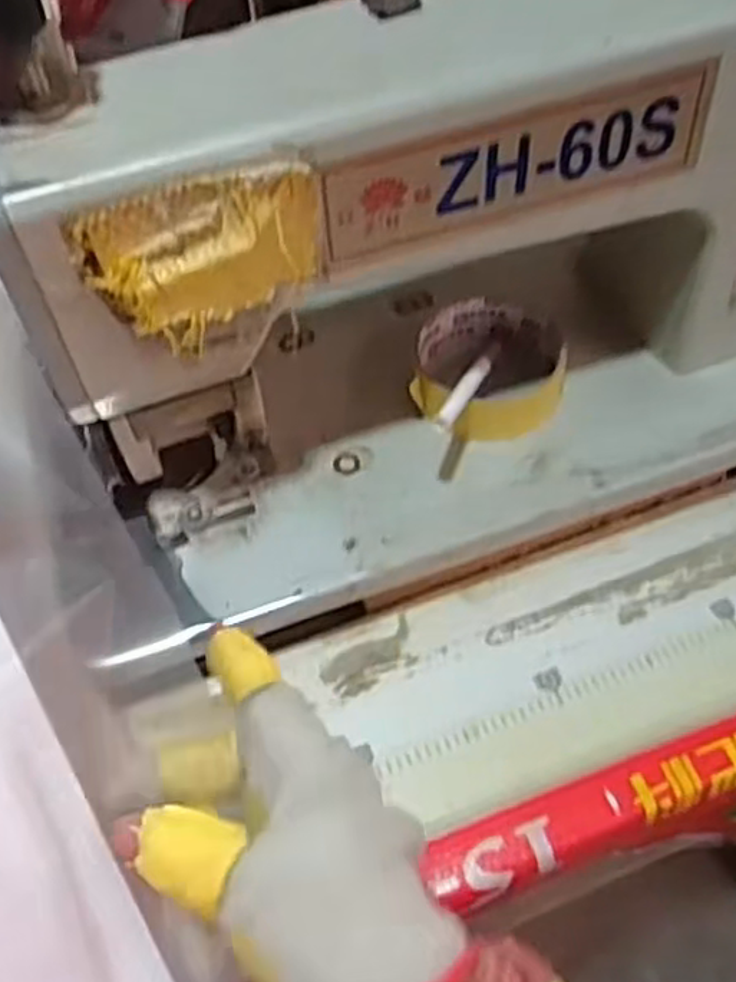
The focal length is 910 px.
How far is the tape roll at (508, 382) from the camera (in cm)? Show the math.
Endpoints: (412, 373), (566, 373)
True size ≈ 8.4 cm
Size in pixels = 566 − 412 = 154 px
Depth = focal length × true size / size in pixels = 910 × 8.4 / 154 = 49.6 cm
